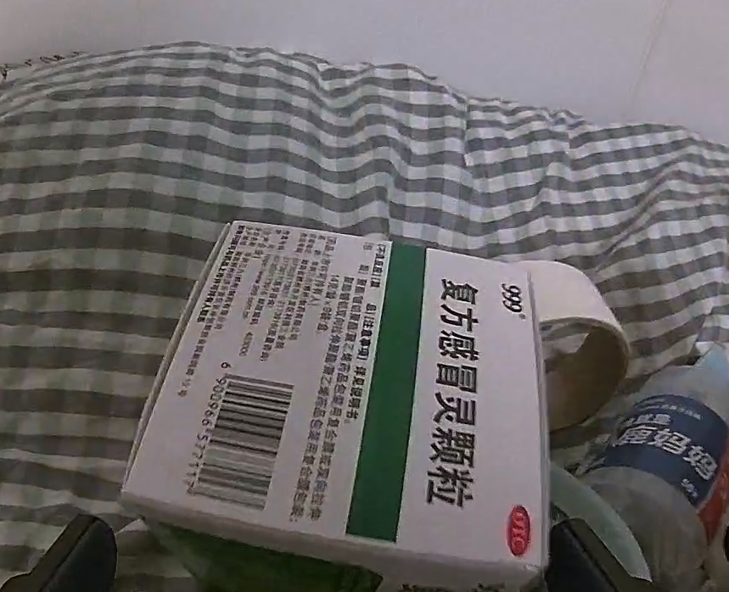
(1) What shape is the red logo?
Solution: An oval
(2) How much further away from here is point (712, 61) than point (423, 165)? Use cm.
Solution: by 6.8 cm
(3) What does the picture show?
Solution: A white medicine box with a green stripe and Chinese text sits in front of a checked cloth, with a roll of tape and a clear bottle with a blue label nearby.
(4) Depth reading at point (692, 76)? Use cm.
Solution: Looks like 34.7 cm.
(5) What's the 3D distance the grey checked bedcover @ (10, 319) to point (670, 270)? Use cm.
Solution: Roughly 31.9 cm in a straight line.
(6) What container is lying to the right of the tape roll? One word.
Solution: Bottle
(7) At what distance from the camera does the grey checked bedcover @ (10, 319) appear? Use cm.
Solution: Roughly 17.4 cm.
